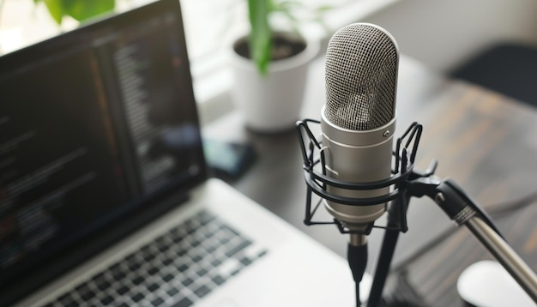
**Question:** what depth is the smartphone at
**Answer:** approx. 134 cm

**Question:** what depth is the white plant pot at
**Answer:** approx. 134 cm

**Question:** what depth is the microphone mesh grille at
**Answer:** approx. 76 cm

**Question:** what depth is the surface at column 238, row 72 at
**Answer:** approx. 133 cm

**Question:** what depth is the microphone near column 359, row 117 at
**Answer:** approx. 78 cm

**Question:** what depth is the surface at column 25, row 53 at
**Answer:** approx. 102 cm

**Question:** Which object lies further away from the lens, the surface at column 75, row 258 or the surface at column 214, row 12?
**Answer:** the surface at column 214, row 12

